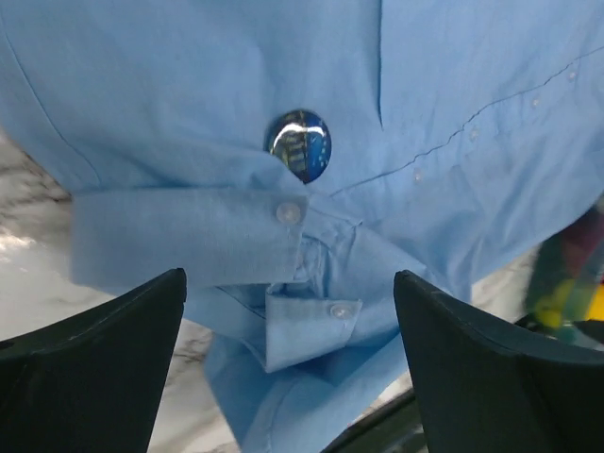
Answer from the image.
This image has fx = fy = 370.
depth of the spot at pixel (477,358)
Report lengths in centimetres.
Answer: 7.8 cm
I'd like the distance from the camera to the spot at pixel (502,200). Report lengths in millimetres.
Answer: 389 mm
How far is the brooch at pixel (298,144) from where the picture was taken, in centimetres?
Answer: 21.4 cm
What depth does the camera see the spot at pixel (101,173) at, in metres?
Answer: 0.163 m
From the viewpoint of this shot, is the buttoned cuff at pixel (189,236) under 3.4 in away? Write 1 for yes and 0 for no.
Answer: 0
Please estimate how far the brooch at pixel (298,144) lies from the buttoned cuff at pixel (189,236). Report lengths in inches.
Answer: 3.4 in
